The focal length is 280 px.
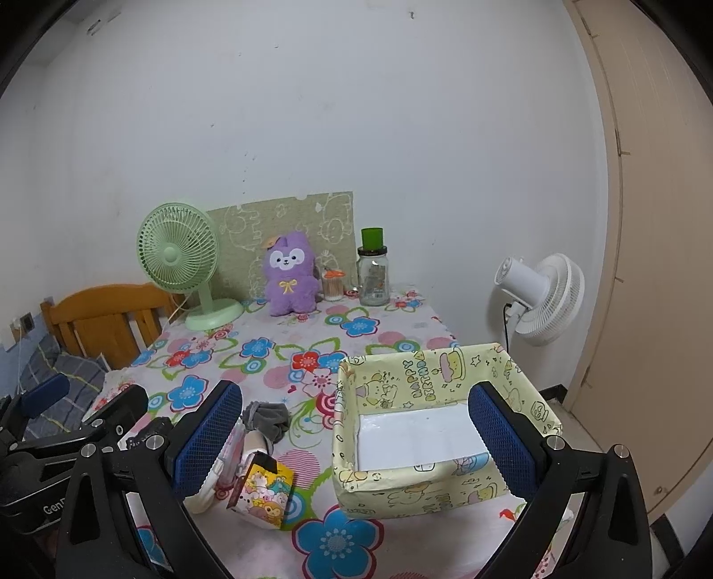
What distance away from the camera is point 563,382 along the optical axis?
1061mm

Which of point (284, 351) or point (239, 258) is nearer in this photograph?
point (284, 351)

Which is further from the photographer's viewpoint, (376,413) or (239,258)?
(239,258)

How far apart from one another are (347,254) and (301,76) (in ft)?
1.798

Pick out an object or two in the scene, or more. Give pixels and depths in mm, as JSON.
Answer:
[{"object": "sock", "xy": [267, 418], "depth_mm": 300}, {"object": "white floor fan", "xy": [544, 299], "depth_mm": 633}, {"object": "yellow cartoon-print box", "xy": [427, 428], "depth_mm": 298}]

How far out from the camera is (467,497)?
18.7 centimetres

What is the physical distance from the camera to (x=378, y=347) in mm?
497

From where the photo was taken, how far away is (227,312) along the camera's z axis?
2.163 feet

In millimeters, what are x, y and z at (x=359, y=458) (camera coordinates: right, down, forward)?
(6, 167, 267)

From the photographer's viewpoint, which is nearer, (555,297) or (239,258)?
(555,297)

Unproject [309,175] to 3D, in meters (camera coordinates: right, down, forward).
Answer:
(-0.120, -0.347, 0.671)

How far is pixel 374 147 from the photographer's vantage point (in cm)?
65.2

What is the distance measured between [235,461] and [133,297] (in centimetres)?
77.1

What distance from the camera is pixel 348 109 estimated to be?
0.605 meters

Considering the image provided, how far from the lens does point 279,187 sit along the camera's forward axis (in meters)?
0.675

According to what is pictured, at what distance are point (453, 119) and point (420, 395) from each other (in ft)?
2.456

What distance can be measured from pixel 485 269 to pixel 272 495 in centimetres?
83.7

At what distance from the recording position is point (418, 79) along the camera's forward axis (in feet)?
1.875
